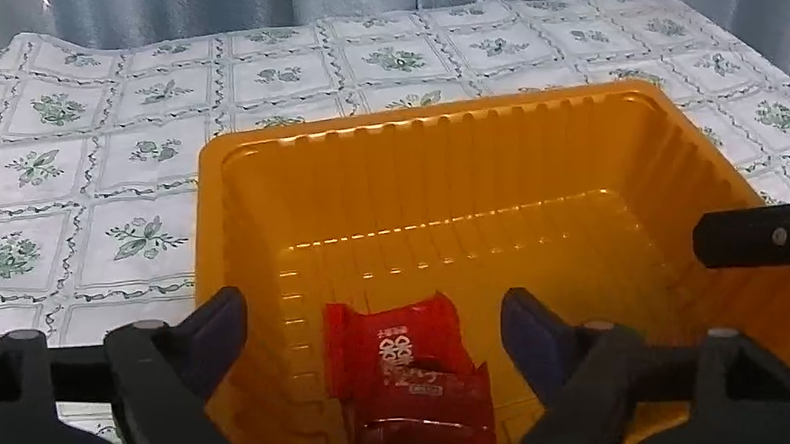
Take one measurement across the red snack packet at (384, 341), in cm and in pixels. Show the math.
Physical size: about 6.1 cm
Edges: (326, 355), (459, 325)
Size in pixels = sqrt((459 - 326)^2 + (355 - 325)^2) = 136 px
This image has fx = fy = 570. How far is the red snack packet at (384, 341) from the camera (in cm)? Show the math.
Depth = focal length * physical size / size in pixels = 570 * 6.1 / 136 = 25.6 cm
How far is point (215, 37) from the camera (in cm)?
55.0
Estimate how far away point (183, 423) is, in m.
0.067
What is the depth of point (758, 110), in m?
0.420
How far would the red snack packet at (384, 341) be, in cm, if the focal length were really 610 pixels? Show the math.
Depth = focal length * physical size / size in pixels = 610 * 6.1 / 136 = 27.4 cm
